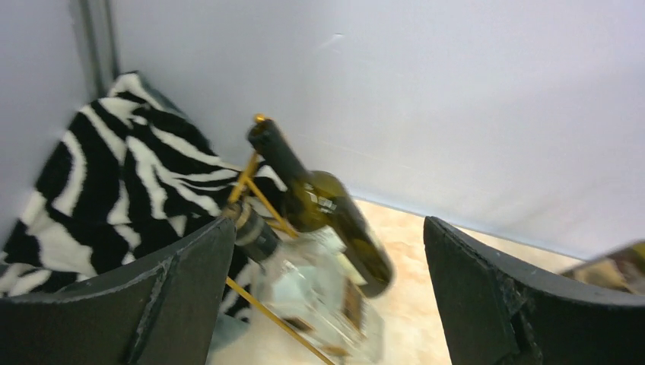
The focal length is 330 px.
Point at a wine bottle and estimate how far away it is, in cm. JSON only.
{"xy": [321, 212], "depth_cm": 34.1}
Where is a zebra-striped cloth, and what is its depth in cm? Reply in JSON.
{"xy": [135, 184], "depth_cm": 38.7}
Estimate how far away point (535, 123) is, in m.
0.48
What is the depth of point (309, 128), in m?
0.50
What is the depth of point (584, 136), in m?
0.49
